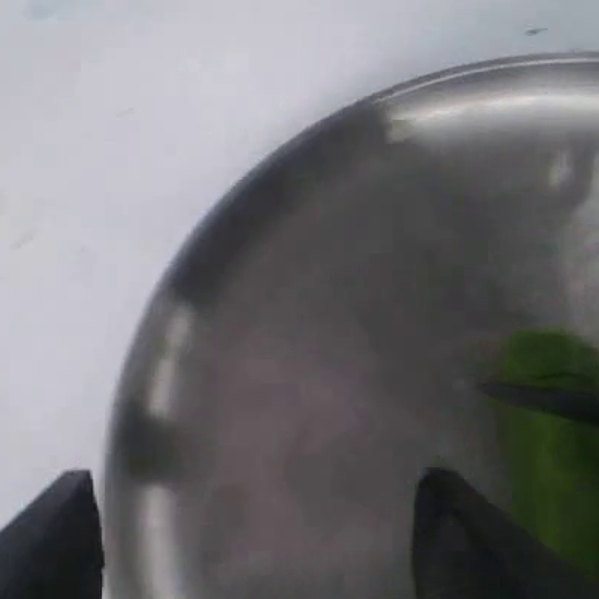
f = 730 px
<question>Which direction, left or right, would you tug the vegetable at x=556, y=451 to get it farther from the middle of the image?</question>
<answer>Right.</answer>
<question>On a centred gripper, which side is a bumper pad against the vegetable at x=556, y=451 least needed, right or left?</question>
<answer>Left.</answer>
